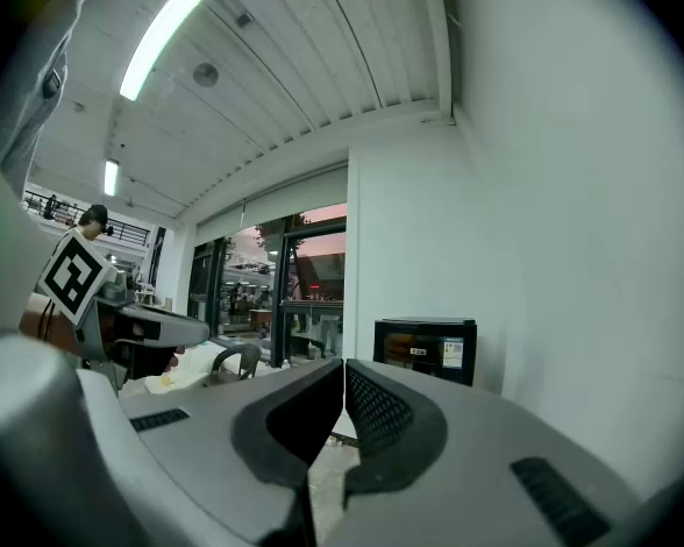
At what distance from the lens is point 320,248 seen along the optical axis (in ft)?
5.713

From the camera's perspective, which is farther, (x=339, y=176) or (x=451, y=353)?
(x=339, y=176)

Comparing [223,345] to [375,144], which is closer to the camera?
[375,144]

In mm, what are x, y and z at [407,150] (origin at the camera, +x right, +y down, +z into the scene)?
(522, -993, 1198)

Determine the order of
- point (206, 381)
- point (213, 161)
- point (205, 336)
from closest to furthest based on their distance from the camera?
point (205, 336) < point (206, 381) < point (213, 161)

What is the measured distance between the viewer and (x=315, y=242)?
5.824ft

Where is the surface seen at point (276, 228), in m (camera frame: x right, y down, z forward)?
(-0.800, -0.545, 2.039)

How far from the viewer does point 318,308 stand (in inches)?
62.90

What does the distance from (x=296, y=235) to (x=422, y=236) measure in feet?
4.283

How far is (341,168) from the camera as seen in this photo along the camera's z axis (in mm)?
1679

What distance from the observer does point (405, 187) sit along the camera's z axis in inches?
45.63

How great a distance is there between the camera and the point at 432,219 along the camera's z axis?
3.421 ft

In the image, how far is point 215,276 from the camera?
8.598ft

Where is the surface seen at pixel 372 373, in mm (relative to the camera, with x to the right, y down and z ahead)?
(17, 55, 89)

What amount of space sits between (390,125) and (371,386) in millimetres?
1881

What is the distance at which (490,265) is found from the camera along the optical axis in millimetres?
840

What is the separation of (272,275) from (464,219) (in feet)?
6.261

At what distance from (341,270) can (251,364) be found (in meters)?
1.172

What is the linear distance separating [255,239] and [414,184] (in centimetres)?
202.1

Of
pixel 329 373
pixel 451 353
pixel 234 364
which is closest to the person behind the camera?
pixel 329 373

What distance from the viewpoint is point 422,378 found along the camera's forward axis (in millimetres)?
78

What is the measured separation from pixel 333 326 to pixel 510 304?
1.374m

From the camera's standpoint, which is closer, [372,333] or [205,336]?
[205,336]
